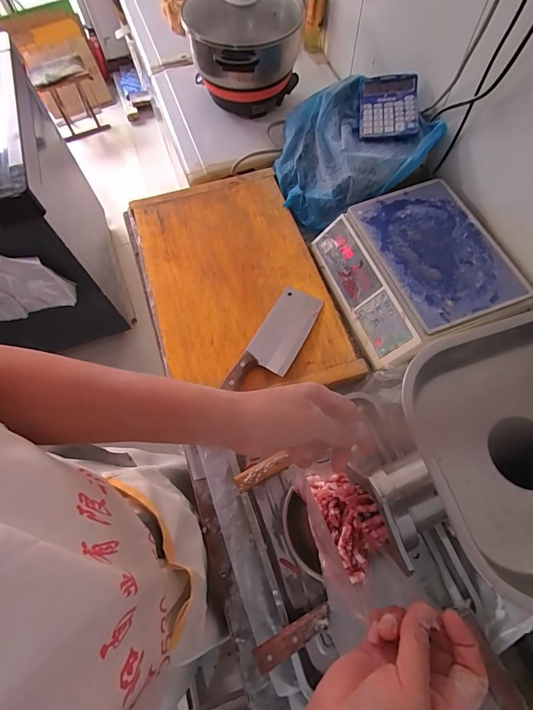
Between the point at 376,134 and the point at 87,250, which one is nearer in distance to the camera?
the point at 376,134

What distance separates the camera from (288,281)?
2.477ft

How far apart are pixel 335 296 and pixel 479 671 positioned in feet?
2.016

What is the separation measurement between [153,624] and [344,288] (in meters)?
0.639

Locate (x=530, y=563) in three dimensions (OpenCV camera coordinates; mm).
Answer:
(181, 143, 241)

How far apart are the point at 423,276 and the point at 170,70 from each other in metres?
1.005

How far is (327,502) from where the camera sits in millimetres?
495

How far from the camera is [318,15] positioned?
106.2 cm

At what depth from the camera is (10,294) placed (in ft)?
3.709

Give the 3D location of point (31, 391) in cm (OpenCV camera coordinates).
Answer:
(-20.7, 3.3, 31.1)

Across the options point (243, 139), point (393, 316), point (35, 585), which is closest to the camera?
point (35, 585)

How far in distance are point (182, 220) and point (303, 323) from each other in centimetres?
38.8

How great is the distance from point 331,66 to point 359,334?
0.957 meters

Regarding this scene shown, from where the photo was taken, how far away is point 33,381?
0.315m

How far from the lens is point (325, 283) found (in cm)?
78.4

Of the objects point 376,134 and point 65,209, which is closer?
point 376,134

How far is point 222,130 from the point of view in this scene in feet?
3.415

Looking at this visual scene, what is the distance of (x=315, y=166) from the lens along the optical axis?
81.6cm

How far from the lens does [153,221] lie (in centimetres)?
82.3

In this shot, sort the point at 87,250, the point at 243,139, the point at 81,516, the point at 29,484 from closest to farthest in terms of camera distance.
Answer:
the point at 29,484
the point at 81,516
the point at 243,139
the point at 87,250

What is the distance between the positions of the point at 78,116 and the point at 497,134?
99.04 inches

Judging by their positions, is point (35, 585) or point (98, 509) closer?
point (35, 585)

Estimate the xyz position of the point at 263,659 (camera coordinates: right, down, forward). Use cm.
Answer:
(-0.4, 40.9, 47.3)
